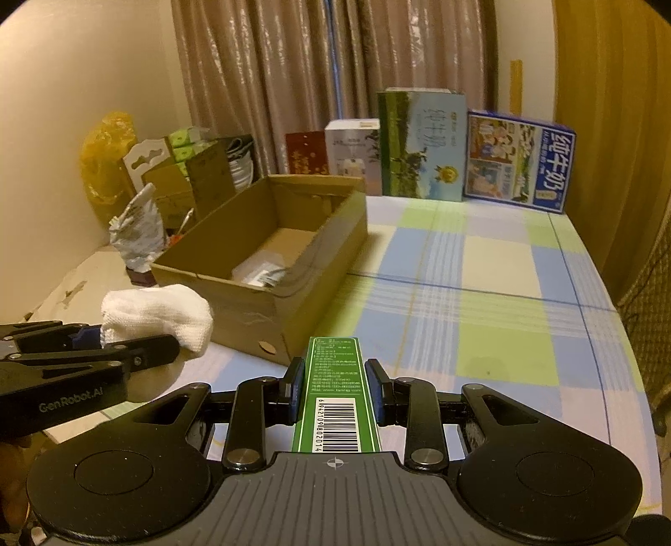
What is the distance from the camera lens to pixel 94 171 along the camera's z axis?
3.802ft

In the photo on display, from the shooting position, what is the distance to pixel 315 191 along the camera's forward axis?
599 millimetres

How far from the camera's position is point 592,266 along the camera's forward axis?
486 millimetres

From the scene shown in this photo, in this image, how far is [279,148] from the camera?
1717 mm

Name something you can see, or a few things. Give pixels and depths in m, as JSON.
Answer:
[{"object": "narrow green barcoded carton", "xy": [336, 395], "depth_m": 0.108}]

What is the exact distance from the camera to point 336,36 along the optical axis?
3.933ft

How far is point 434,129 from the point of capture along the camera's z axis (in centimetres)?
62.6

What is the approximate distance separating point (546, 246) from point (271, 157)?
1.62 meters

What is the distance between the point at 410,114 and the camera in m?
0.62

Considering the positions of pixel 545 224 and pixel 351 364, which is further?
pixel 545 224

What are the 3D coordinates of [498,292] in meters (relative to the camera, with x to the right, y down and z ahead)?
(0.270, 0.005, 0.470)

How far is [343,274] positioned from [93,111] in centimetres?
173.6

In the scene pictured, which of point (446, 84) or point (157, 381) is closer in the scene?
point (157, 381)

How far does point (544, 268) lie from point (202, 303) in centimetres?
57.6

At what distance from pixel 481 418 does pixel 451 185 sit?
29.25 inches

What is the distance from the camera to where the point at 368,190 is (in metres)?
0.78

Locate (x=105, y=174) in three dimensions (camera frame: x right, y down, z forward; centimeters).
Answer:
(-115.6, -58.4, 118.7)

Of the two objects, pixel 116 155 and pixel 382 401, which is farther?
pixel 116 155
